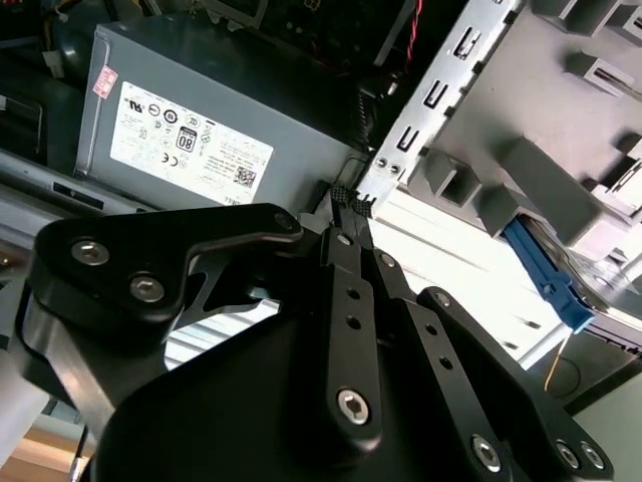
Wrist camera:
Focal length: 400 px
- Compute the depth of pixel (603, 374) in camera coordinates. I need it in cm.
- Maybe 167.4 centimetres.
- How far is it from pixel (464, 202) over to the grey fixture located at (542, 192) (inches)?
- My estimate is 2.5 inches.
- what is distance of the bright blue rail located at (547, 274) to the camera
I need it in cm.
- I'd estimate 28.4 centimetres.
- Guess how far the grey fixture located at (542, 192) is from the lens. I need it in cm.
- Somewhere near 28.5 centimetres.
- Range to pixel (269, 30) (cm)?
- It's about 28.9 centimetres away.
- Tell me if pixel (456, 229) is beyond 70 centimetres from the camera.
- Nope
